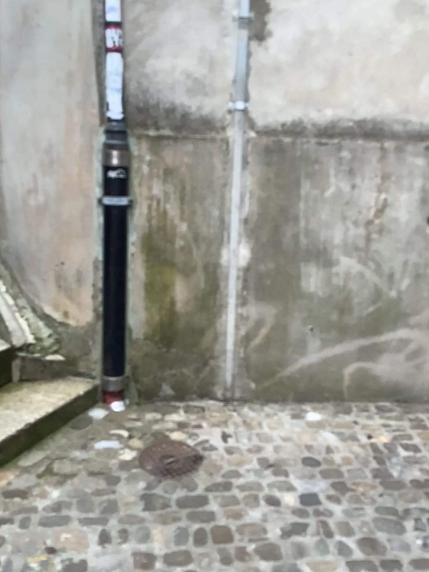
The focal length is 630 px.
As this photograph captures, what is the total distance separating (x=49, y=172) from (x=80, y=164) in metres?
0.14

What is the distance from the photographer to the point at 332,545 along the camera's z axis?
219 centimetres

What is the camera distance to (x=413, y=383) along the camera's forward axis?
3.19 m

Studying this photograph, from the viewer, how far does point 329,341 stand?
312cm

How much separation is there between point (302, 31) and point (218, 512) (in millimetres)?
2095

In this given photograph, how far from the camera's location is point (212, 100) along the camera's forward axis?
113 inches

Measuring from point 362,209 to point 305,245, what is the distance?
0.33m

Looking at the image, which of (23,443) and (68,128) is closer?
(23,443)

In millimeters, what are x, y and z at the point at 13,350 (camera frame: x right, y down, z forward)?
(-926, 297, 2962)

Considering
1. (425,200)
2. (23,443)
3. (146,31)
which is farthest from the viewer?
(425,200)

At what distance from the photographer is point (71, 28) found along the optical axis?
274 centimetres

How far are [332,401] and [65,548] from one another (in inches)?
60.7

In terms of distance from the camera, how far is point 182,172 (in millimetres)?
2903

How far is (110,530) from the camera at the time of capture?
2.19 m

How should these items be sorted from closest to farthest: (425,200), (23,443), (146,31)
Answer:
(23,443) → (146,31) → (425,200)

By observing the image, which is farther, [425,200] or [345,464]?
[425,200]

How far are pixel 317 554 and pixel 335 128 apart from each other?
1.84 meters

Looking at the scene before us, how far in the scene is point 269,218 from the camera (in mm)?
2968

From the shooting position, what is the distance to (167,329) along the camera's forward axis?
9.90 feet

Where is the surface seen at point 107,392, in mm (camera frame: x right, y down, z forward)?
(-500, 497, 2990)

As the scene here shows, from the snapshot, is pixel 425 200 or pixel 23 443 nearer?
pixel 23 443

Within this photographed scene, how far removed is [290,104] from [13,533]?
2094 millimetres

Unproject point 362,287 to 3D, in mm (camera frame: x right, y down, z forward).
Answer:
(727, 7, 3083)
